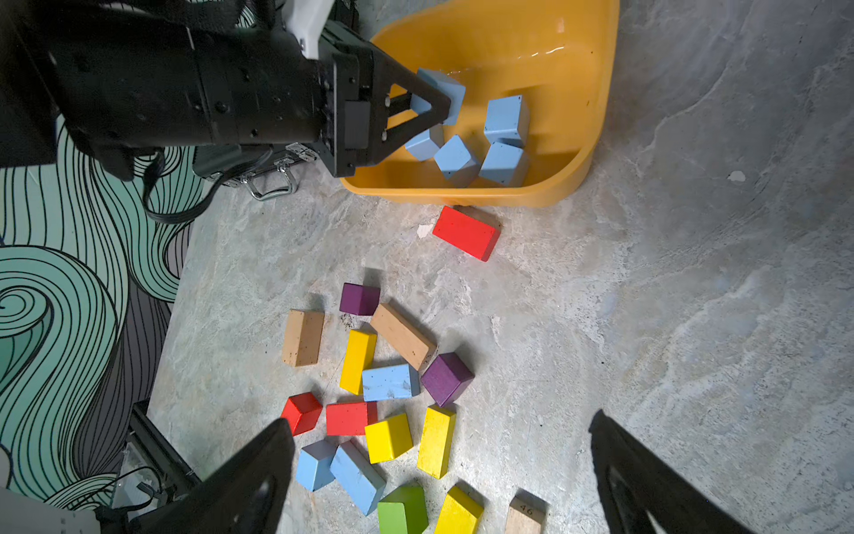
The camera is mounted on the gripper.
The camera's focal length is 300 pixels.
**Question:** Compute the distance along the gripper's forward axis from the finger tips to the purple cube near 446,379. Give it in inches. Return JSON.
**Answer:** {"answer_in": 4.8}

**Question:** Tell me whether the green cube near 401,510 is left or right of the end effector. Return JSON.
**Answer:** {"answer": "left"}

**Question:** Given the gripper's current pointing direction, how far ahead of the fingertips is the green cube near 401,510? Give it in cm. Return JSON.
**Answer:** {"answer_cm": 7.8}

